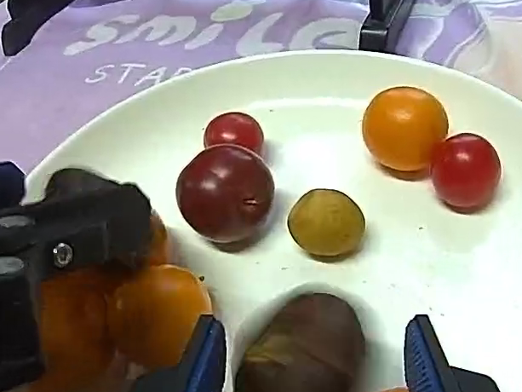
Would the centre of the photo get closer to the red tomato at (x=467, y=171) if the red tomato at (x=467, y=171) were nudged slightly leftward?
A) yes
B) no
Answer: A)
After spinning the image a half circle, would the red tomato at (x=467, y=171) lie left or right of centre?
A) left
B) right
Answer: A)
